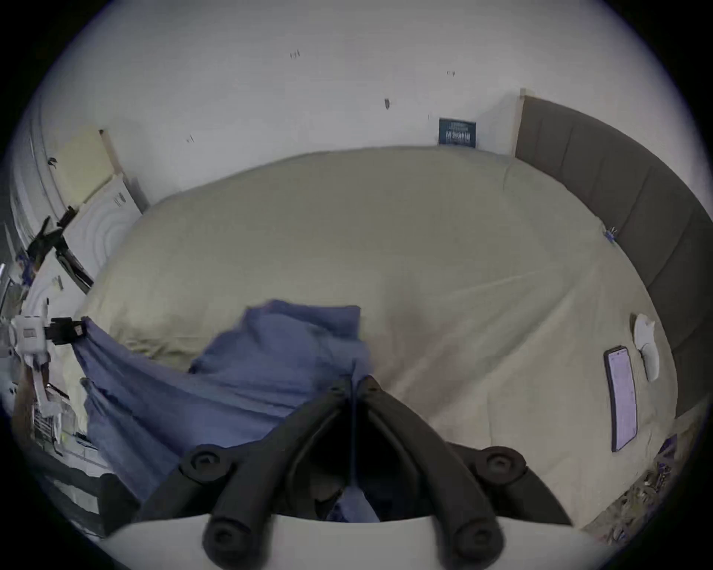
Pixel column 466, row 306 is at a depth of 26 centimetres.
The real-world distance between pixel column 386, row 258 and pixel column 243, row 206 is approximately 46 centimetres.
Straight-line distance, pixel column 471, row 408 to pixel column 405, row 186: 48 centimetres.
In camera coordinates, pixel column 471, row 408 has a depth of 18 centimetres.
